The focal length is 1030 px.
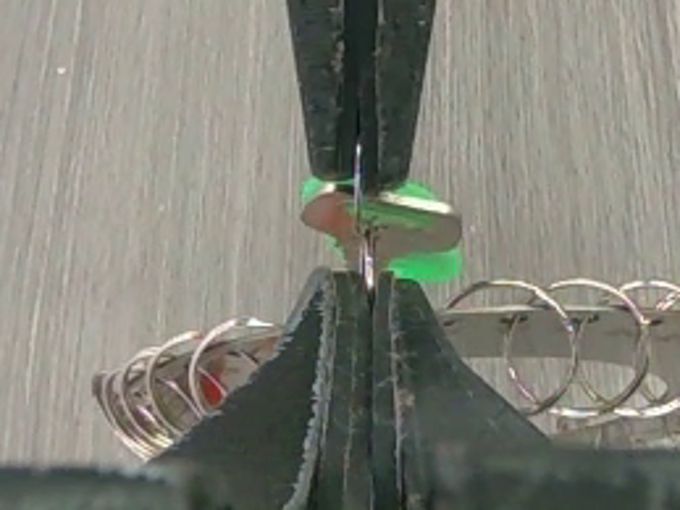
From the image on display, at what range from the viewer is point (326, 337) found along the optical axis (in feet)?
0.375

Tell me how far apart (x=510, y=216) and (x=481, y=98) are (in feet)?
0.167

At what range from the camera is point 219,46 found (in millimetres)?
438

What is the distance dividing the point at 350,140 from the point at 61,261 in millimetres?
308

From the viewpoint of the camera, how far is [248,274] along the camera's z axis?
395 mm

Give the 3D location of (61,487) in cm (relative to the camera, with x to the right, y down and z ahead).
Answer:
(-0.9, 0.8, 3.5)

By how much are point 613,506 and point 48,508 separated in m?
0.018

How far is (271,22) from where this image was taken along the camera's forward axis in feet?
1.424

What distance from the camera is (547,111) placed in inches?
15.06

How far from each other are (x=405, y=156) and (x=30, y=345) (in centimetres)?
30.5

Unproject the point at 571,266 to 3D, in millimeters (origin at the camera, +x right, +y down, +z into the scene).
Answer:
(81, 4, 359)

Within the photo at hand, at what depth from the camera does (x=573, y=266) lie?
0.359m

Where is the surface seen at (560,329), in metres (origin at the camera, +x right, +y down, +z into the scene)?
(0.074, 0.025, 0.346)

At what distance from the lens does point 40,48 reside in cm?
46.5

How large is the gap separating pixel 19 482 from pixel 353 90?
10.0cm

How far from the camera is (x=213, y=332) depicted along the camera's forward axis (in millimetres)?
369

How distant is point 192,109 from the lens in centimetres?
42.9
